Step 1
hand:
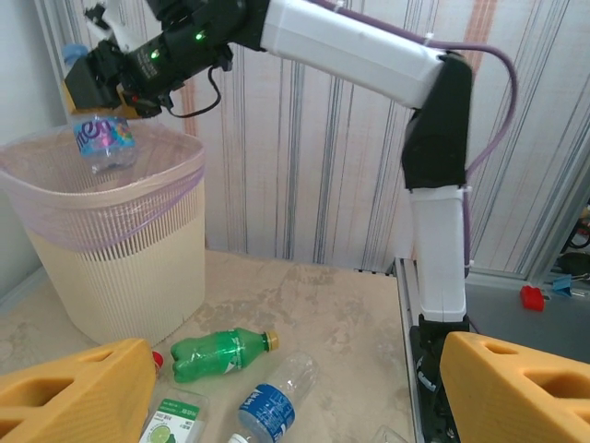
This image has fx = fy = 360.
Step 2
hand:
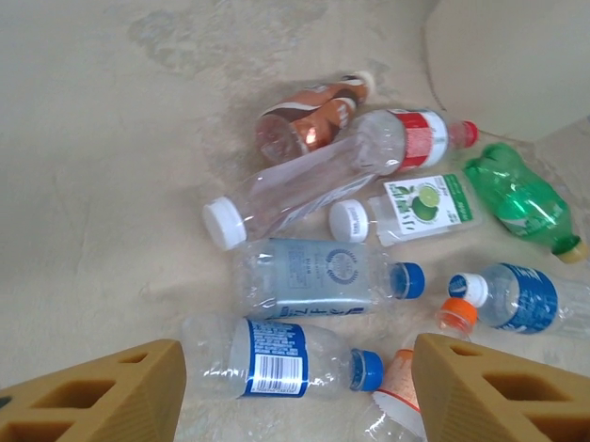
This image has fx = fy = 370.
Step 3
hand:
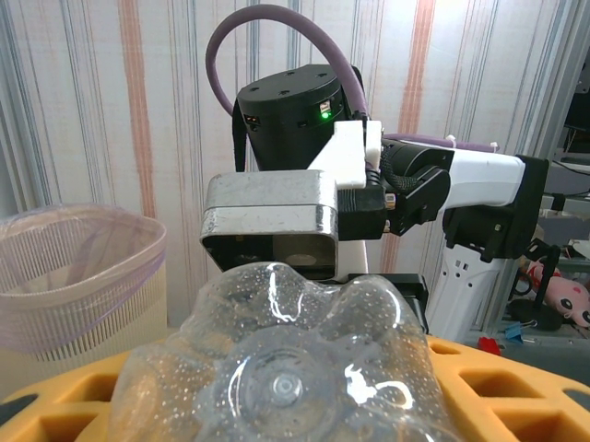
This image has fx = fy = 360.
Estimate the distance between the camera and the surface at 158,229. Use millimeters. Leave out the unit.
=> 561
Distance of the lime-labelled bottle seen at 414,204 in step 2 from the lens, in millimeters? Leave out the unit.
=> 347
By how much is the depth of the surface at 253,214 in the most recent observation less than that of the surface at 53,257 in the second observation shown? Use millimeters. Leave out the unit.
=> 160
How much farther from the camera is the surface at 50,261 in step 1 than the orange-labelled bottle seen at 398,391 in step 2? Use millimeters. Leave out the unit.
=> 223
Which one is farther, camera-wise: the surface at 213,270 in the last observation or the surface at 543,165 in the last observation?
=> surface at 213,270 in the last observation
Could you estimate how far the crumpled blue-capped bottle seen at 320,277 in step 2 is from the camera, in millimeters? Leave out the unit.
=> 277
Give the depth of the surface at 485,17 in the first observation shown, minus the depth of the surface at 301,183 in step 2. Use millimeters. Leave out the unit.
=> 295
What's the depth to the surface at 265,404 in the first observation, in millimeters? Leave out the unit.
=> 446
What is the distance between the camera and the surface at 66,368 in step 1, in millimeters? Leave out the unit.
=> 75
